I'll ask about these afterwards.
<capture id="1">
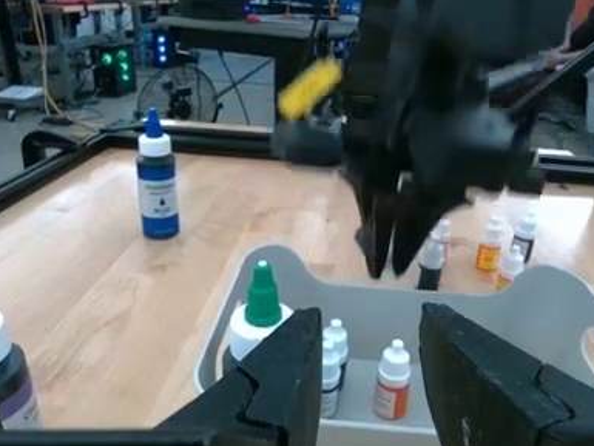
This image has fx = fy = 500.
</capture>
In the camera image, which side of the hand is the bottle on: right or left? Left.
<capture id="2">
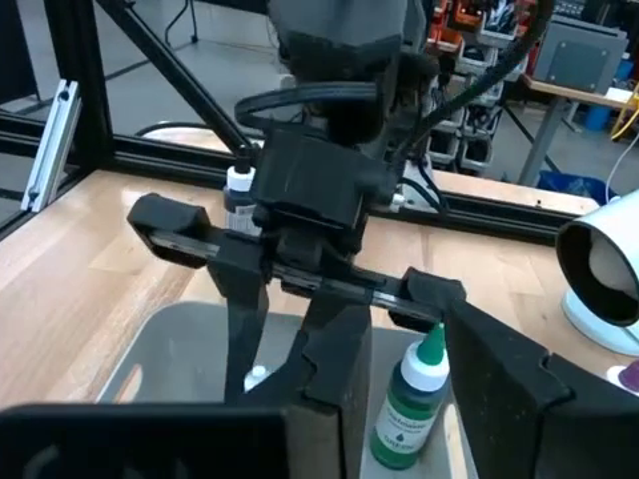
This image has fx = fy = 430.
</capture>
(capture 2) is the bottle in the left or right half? Right.
